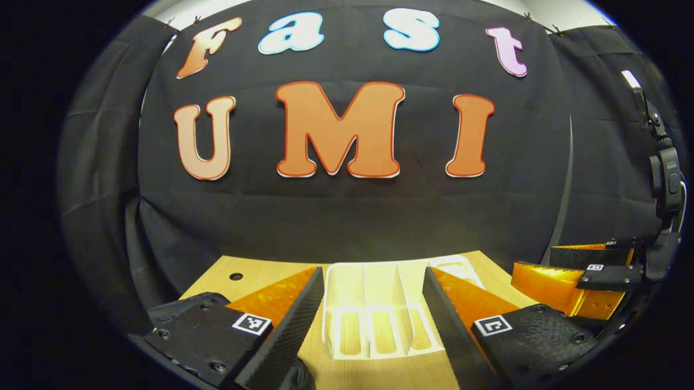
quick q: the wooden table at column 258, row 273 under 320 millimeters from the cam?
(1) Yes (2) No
(2)
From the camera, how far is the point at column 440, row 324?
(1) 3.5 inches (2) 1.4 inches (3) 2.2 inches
(1)
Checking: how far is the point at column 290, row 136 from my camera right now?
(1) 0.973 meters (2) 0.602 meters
(2)
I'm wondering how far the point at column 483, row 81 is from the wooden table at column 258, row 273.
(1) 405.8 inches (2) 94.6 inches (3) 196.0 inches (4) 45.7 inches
(4)
